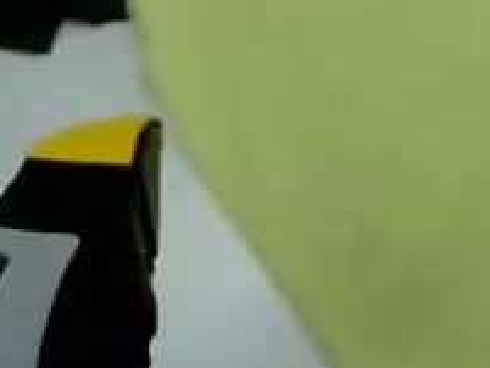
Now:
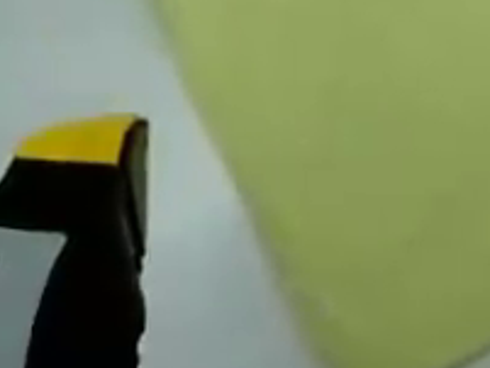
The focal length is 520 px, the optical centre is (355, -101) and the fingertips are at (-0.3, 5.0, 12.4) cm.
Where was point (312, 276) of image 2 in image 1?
[330, 324]
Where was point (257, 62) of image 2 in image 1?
[259, 151]
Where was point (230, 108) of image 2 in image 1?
[240, 194]
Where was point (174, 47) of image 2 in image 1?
[184, 145]
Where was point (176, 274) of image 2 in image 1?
[211, 336]
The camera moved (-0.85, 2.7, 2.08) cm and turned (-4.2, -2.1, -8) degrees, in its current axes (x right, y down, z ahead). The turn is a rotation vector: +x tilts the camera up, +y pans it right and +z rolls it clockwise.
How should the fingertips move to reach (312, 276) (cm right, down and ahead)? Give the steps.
Match in image 1: (330, 324)
Lens distortion: too large to triangulate
Depth ≈ 13.4 cm
Right of the camera ≈ -1.4 cm
Down from the camera ≈ 12.1 cm
From the fingertips = (right, down, depth) - fingertips = (-1.4, 12.1, 13.4) - (-0.3, 5.0, 12.4) = (-1.1, 7.1, 1.0) cm
If I closed now, would that point be between the fingertips? no
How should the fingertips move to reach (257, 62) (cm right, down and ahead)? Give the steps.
Match in image 1: (259, 151)
Lens distortion: too large to triangulate
Depth ≈ 19.0 cm
Right of the camera ≈ -3.8 cm
Down from the camera ≈ 6.3 cm
From the fingertips = (right, down, depth) - fingertips = (-3.8, 6.3, 19.0) - (-0.3, 5.0, 12.4) = (-3.5, 1.3, 6.6) cm
If I closed now, would that point be between the fingertips? no
